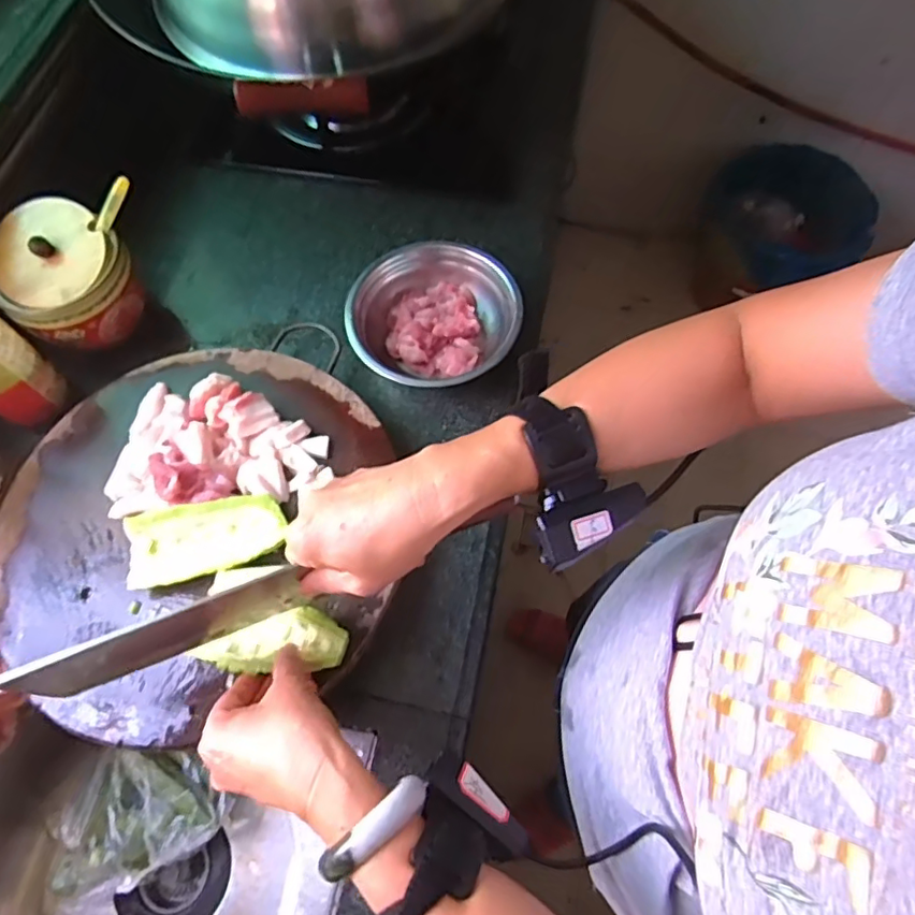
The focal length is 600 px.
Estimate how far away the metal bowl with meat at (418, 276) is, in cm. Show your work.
Opposite edges: (344, 313), (524, 313)
True size ~ 18.1 cm
Size in the image = 524 - 344 = 180 px
Depth = focal length * true size / size in the image = 600 * 18.1 / 180 = 60.3 cm
